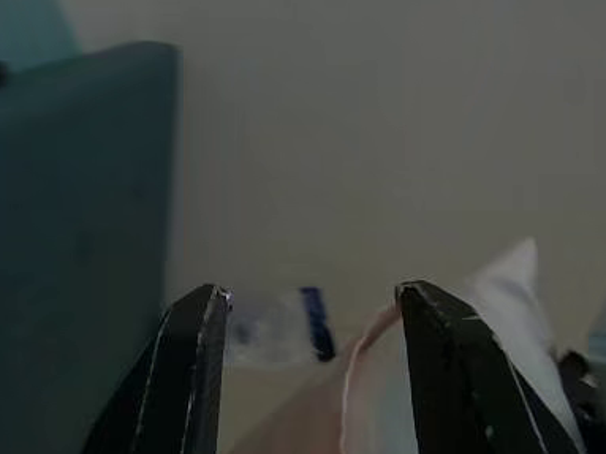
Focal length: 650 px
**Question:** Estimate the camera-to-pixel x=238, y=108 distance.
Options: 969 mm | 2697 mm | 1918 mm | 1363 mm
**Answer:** 969 mm

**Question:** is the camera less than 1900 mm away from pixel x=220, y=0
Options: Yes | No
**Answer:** Yes

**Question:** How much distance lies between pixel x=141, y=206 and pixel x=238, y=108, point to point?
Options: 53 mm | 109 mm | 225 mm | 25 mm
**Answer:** 225 mm

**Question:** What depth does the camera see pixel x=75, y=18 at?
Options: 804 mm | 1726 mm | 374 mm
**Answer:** 804 mm

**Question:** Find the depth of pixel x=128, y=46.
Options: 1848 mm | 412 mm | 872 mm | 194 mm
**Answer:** 872 mm

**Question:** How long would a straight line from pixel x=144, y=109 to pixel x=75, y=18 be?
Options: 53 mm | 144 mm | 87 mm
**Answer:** 144 mm

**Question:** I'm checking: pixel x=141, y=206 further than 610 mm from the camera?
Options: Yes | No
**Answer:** Yes

